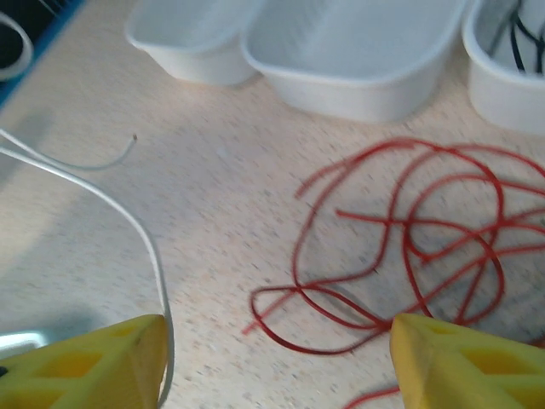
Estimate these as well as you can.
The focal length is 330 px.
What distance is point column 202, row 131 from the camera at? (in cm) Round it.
34 cm
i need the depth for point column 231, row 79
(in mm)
333 mm
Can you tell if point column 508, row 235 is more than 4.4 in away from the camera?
Yes
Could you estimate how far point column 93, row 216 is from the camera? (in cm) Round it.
35 cm
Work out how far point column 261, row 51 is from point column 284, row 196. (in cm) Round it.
13 cm
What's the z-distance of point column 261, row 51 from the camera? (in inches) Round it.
11 in
